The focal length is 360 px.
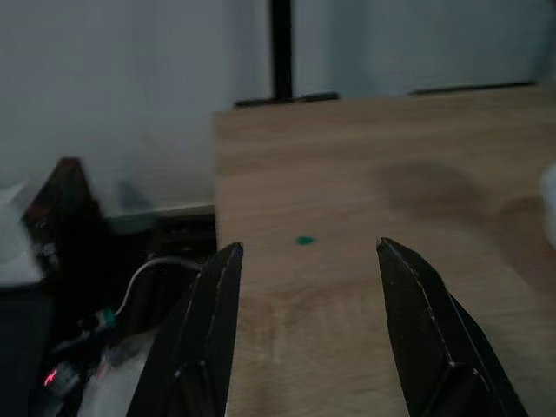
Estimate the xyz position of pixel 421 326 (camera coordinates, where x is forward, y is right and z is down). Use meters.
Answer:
(0.078, 0.030, 0.027)

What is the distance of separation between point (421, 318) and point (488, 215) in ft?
0.95

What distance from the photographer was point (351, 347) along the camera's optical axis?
0.22 metres

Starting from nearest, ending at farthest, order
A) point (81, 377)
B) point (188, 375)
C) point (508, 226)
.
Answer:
point (188, 375) → point (508, 226) → point (81, 377)

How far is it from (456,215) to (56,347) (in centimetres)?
100.1

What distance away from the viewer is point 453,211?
32.6cm

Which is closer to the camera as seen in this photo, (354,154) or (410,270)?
(410,270)

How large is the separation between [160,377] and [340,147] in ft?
1.26

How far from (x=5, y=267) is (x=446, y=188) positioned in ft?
3.84

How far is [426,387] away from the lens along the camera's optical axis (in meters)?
0.07

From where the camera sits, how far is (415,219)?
1.048 ft

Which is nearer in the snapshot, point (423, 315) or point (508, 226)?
point (423, 315)

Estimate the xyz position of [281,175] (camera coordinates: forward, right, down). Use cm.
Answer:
(37.6, -0.2, -3.0)

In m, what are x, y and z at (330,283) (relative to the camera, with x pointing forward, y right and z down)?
(0.264, 0.035, 0.059)

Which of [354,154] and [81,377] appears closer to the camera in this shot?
[354,154]

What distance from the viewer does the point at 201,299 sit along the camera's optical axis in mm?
80

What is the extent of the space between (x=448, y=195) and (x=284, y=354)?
227mm

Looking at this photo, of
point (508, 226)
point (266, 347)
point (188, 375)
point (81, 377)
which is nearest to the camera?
point (188, 375)

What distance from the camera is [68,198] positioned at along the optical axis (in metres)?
0.93

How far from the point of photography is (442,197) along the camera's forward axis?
0.34 m

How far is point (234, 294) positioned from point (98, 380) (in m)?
0.77

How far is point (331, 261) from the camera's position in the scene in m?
0.28

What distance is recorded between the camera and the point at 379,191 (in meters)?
0.35
